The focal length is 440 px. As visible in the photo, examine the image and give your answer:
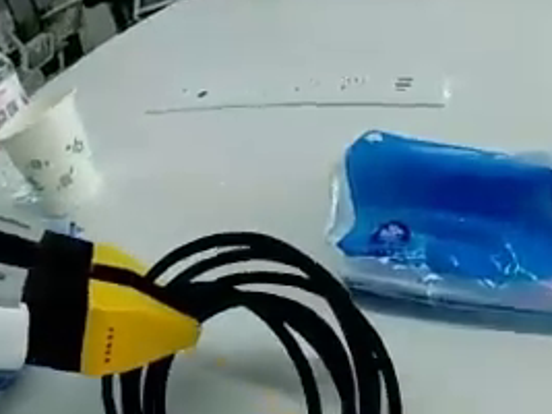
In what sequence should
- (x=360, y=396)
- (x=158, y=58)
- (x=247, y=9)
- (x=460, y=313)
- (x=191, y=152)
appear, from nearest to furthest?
(x=360, y=396)
(x=460, y=313)
(x=191, y=152)
(x=158, y=58)
(x=247, y=9)

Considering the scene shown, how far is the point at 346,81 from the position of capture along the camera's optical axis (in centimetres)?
38.8

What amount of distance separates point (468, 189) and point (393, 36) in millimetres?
352

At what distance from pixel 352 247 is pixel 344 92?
22.3 centimetres

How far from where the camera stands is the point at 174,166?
0.340 metres

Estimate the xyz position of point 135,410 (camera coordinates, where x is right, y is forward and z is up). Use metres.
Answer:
(-0.060, 0.158, -0.081)

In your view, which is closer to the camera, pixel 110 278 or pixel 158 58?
pixel 110 278

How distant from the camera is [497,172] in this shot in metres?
0.168

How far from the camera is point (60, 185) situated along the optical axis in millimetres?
317

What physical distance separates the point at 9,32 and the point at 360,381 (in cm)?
567.9

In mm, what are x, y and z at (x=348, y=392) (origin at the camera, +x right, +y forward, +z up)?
(24, 140, -64)

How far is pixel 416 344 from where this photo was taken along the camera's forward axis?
0.175 m

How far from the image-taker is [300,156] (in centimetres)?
30.8

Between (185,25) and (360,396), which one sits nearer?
(360,396)

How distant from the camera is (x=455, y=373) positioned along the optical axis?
16.0 cm

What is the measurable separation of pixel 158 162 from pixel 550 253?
29.5cm

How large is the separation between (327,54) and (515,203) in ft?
1.095

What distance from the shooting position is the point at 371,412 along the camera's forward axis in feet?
0.416

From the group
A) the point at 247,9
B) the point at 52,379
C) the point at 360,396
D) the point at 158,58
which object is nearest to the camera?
the point at 360,396

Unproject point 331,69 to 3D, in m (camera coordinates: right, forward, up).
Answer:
(0.053, 0.419, 0.138)

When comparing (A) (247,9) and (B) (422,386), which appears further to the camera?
(A) (247,9)

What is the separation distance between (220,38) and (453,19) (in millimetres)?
327

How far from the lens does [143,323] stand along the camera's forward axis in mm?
143
